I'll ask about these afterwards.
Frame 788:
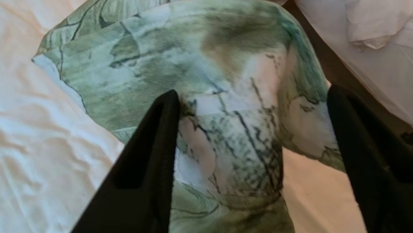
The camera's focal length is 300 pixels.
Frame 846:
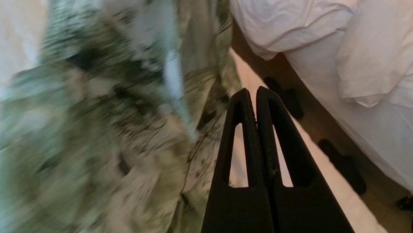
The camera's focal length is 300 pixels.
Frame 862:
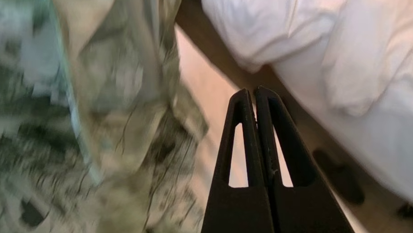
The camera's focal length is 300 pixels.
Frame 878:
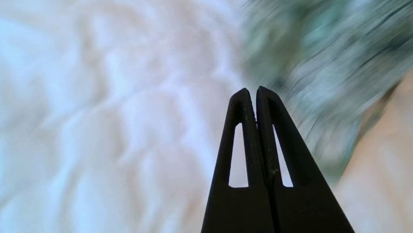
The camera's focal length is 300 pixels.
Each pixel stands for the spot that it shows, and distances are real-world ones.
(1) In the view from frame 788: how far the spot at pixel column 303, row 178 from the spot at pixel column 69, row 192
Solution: Around 34.6 centimeters.
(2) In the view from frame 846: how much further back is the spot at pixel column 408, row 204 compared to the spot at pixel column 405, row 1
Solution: Around 37.2 centimeters.
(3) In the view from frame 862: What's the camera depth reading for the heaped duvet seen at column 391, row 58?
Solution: Around 72.6 centimeters.
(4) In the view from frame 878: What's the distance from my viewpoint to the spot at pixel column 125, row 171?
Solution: Around 29.5 centimeters.
